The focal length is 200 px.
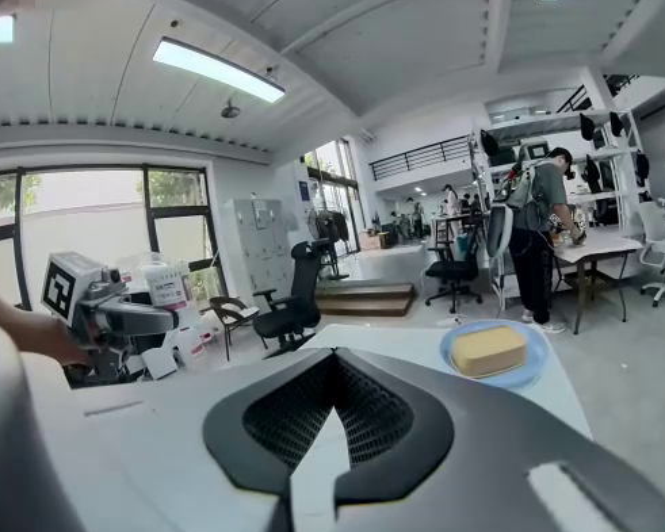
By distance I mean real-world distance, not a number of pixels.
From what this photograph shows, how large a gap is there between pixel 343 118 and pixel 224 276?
120.23 inches

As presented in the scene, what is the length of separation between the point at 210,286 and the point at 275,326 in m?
1.945

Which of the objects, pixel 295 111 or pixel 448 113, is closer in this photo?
pixel 295 111

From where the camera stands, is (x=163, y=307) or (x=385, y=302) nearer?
(x=163, y=307)

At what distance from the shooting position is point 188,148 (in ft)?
7.375

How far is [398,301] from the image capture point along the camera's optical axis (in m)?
2.547

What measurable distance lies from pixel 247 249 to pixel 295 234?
157.9 centimetres

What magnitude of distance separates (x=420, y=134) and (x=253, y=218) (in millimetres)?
5055

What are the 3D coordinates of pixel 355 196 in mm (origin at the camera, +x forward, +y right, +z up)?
(5449, 638, 1920)

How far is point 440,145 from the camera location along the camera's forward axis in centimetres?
459.3

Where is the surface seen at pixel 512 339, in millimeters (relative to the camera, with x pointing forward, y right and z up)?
(347, 388, -168)

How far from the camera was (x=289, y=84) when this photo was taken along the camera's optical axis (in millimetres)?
1797

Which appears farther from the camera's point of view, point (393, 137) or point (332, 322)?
point (393, 137)

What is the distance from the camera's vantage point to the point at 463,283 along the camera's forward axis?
2.409 metres

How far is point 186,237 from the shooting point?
2657mm

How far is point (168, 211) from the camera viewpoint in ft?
7.829

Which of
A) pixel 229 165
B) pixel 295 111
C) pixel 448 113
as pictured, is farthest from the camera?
pixel 448 113

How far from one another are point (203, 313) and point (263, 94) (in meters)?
2.741

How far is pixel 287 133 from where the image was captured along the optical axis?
2.915 meters

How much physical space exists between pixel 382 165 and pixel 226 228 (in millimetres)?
4496

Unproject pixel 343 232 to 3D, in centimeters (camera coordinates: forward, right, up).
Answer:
(467.1, 25.0, 78.5)

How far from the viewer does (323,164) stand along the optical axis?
4.915m

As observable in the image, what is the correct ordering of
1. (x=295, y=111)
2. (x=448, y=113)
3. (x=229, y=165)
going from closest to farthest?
(x=295, y=111), (x=229, y=165), (x=448, y=113)
